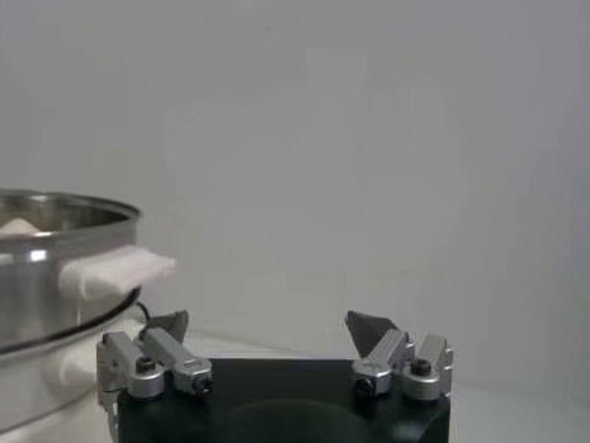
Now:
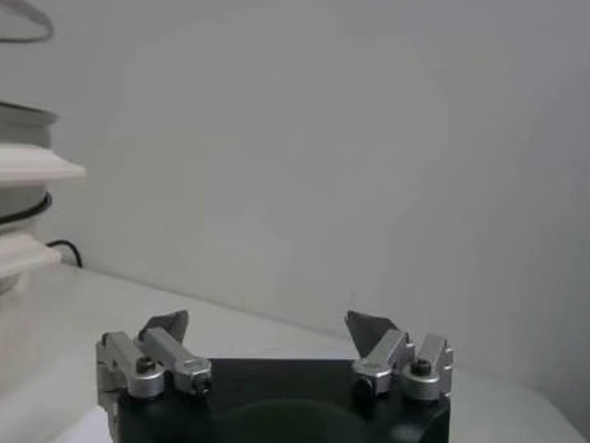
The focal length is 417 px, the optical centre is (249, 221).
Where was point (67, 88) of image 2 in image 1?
[124, 165]
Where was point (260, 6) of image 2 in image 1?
[290, 78]
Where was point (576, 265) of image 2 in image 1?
out of view
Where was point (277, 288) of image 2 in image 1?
[331, 329]
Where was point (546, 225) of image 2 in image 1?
[584, 250]
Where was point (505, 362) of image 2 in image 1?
[563, 384]
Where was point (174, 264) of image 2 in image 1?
[233, 314]
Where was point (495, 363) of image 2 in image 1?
[553, 386]
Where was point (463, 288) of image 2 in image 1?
[511, 316]
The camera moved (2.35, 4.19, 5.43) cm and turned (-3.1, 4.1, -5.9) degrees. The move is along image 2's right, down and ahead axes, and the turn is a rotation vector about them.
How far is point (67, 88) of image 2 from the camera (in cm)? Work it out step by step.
Match in image 1: (124, 165)
Lens distortion: small
Corrected for the turn = (124, 165) rotated by (3.1, -4.1, 5.9) degrees = (97, 126)
Parallax in y = 126 − 88 = 38 px
Pixels from centre = 126 − 221 = -95 px
Depth = (focal length × move down − pixels from centre × move ahead) ÷ parallax = (417 × 4.19 − (-95) × 5.43) ÷ 38 = (1747.23 − (-515.85)) ÷ 38 = 2263.08 ÷ 38 = 59.6 cm
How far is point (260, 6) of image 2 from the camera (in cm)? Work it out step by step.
Match in image 1: (290, 78)
Lens distortion: small
Corrected for the turn = (290, 78) rotated by (3.1, -4.1, 5.9) degrees = (276, 57)
Parallax in y = 57 − 6 = 51 px
Pixels from centre = 57 − 221 = -164 px
Depth = (focal length × move down − pixels from centre × move ahead) ÷ parallax = (417 × 4.19 − (-164) × 5.43) ÷ 51 = (1747.23 − (-890.52)) ÷ 51 = 2637.75 ÷ 51 = 51.7 cm
